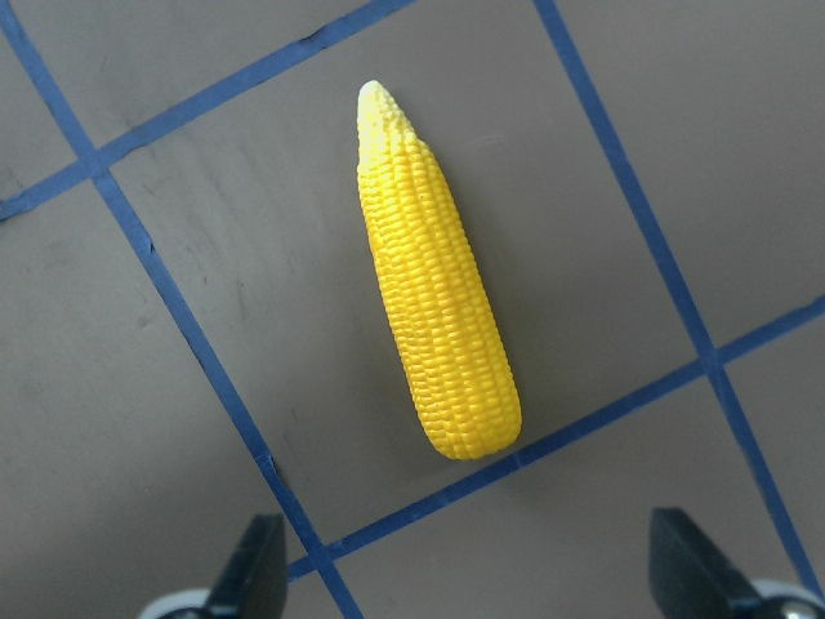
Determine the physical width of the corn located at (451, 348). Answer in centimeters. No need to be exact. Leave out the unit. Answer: 5
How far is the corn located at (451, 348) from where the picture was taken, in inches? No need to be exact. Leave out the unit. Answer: 11
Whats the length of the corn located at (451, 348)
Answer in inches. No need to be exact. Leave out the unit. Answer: 7
